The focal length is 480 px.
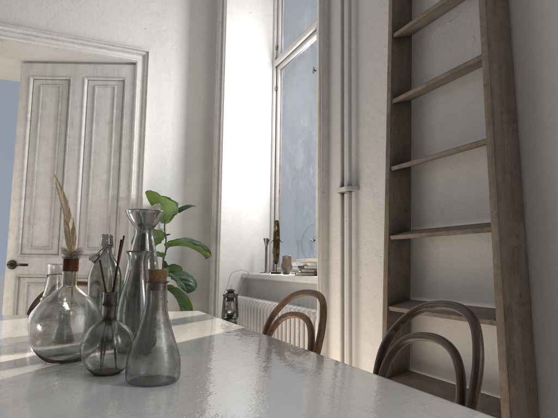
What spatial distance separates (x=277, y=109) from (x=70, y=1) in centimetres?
201

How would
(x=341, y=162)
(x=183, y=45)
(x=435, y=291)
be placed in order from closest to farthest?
(x=435, y=291) → (x=341, y=162) → (x=183, y=45)

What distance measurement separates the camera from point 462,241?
1.59m

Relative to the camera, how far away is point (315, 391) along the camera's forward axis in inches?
33.8

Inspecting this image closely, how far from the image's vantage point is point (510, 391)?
4.12ft

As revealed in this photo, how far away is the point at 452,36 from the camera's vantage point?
168 centimetres

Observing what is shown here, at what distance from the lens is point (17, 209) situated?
422cm

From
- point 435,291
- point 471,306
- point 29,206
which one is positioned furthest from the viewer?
point 29,206

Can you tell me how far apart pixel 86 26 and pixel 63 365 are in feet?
12.9

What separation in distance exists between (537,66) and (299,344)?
2.01m

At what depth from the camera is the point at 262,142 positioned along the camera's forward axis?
4381 millimetres

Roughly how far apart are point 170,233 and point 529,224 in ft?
11.2

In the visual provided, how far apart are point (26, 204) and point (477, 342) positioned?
13.7 ft

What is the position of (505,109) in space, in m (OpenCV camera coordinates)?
(0.65, -0.30, 1.39)

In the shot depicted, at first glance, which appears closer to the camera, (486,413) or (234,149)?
(486,413)

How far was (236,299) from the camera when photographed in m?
3.21

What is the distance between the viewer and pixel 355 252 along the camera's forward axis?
85.6 inches

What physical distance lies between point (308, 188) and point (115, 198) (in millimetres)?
1741

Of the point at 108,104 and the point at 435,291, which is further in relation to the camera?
the point at 108,104

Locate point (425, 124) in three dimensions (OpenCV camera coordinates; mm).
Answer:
(542, -328, 1785)

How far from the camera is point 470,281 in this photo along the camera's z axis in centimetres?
154

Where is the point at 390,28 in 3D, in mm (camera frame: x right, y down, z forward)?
(427, -707, 1843)
